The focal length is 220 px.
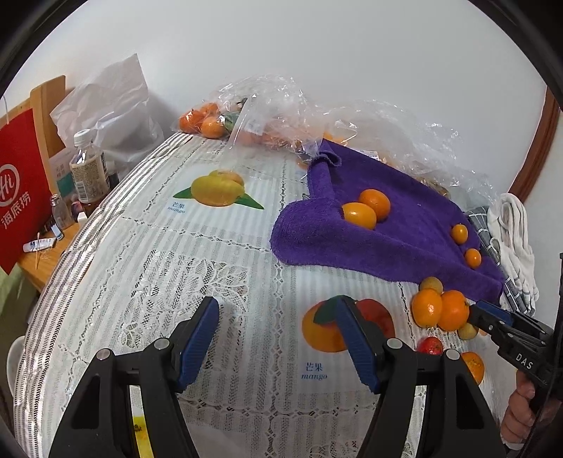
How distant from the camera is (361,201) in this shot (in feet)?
0.76

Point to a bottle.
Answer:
(88, 169)

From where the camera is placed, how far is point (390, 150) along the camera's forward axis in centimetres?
33.9

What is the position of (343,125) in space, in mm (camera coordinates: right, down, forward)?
(112, -203, 317)

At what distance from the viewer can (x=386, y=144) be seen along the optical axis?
0.34 metres

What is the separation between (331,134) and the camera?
318mm

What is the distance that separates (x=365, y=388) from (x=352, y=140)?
0.35m

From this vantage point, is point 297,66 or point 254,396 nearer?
point 254,396

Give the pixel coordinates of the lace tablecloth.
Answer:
[176, 268]

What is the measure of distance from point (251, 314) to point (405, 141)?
0.43 meters

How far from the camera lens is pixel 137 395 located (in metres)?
0.08

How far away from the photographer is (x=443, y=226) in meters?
0.29

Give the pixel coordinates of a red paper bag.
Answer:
(21,190)

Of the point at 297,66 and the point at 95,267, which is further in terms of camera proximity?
the point at 297,66

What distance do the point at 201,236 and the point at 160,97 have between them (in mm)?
426

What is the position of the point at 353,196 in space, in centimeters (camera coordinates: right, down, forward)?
(9.8, -6.2, 26.4)

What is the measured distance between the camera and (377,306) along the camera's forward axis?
16.3 cm

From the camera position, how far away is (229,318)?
12.8 centimetres

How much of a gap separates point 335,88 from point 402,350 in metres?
0.44

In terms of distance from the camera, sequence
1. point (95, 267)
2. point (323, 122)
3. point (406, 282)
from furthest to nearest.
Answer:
point (323, 122) → point (406, 282) → point (95, 267)
